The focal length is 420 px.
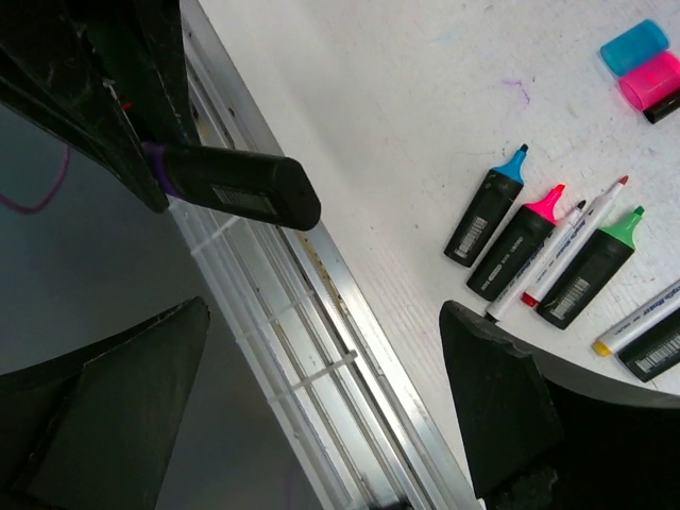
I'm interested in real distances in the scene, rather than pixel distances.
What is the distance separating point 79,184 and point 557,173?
0.487 meters

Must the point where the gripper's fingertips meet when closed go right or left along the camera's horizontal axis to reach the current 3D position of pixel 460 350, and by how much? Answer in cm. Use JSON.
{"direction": "right", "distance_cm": 4.2}

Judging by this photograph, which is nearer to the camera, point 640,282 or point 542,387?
point 542,387

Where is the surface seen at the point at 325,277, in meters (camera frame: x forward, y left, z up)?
(0.378, 0.013, -0.015)

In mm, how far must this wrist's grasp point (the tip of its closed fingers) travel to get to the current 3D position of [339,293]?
224

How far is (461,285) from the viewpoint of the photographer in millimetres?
332

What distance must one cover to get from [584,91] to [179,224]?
0.376 meters

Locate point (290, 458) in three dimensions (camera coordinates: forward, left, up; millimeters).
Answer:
(393, 47, -187)

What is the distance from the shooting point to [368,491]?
0.369 meters

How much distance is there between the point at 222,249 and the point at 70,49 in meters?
0.295

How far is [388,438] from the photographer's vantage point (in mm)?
362

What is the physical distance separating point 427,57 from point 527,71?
78 mm

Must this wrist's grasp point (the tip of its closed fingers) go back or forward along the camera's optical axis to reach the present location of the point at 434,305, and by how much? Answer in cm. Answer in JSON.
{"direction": "forward", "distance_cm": 19.1}

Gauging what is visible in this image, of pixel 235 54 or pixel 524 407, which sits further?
pixel 235 54

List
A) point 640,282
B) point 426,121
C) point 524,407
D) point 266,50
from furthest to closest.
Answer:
point 266,50 → point 426,121 → point 640,282 → point 524,407

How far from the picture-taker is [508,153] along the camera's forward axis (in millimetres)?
317

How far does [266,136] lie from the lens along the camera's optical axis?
39.2 centimetres

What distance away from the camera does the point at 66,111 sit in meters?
0.135

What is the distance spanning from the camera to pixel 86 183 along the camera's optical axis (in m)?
0.466

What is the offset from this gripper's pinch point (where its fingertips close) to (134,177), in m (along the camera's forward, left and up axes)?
(0.016, 0.076, 0.050)

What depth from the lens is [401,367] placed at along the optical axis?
353 mm

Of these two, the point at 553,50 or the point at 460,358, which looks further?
the point at 553,50

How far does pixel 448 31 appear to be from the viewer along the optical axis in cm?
32.8

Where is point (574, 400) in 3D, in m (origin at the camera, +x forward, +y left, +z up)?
(0.066, -0.037, -0.022)

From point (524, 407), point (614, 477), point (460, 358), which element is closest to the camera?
point (614, 477)

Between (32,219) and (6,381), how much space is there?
1.729 ft

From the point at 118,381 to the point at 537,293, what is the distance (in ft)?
0.949
